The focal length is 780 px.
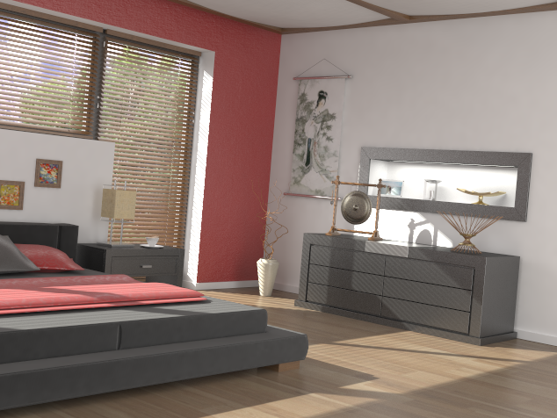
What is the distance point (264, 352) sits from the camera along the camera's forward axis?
3961 mm

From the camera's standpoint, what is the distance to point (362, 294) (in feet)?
19.5

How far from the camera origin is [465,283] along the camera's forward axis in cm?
533

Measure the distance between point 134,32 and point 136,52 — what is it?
0.26 meters

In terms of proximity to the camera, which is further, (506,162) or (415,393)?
(506,162)

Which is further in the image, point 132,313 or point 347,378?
point 347,378

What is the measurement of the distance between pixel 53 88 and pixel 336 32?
250 centimetres

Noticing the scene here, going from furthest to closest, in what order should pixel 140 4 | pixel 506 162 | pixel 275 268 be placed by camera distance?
pixel 275 268 > pixel 140 4 > pixel 506 162

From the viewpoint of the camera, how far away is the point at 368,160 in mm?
6645

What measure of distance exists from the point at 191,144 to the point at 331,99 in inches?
51.9

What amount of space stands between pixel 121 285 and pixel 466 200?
3119 mm

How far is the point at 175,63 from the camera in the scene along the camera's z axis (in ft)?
22.3

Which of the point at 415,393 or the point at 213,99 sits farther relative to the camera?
the point at 213,99

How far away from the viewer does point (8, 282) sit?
13.9 feet

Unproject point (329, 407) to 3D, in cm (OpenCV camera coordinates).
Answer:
(23, 89, 348)

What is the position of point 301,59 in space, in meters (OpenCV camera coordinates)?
(0.22, -1.40, 7.26)

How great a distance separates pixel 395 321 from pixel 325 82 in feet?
7.91

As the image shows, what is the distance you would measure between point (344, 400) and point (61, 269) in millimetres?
2217

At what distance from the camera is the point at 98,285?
4.24 m

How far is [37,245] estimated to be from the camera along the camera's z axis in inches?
203

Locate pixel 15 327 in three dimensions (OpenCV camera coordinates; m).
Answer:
(-1.05, 0.48, 3.24)

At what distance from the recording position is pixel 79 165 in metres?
5.93

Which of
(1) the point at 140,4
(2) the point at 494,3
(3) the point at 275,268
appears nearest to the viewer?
(2) the point at 494,3
